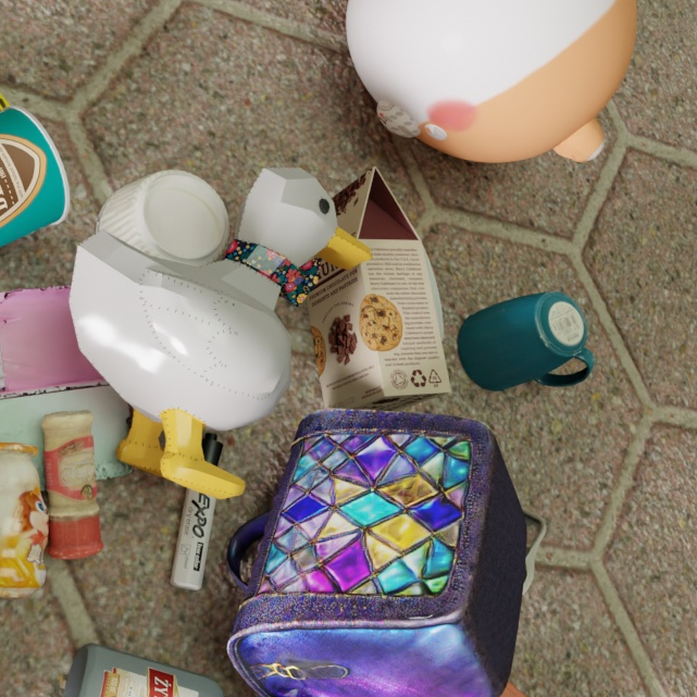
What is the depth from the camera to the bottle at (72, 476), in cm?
75.0
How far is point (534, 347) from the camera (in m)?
0.917
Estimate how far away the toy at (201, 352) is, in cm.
76.8
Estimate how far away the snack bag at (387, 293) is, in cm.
89.8
